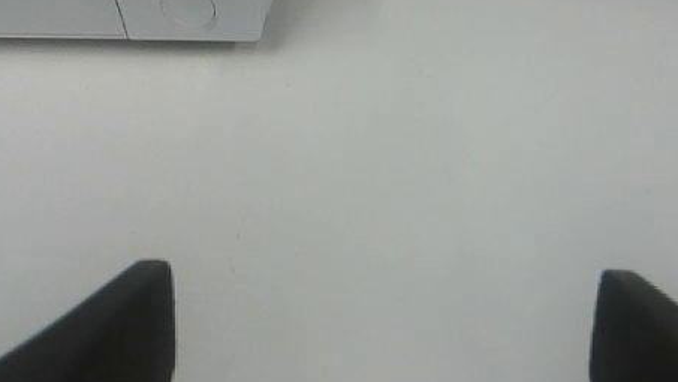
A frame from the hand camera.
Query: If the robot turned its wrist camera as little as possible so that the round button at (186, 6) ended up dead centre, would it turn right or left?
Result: Left.
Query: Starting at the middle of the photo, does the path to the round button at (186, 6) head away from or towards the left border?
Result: Towards.
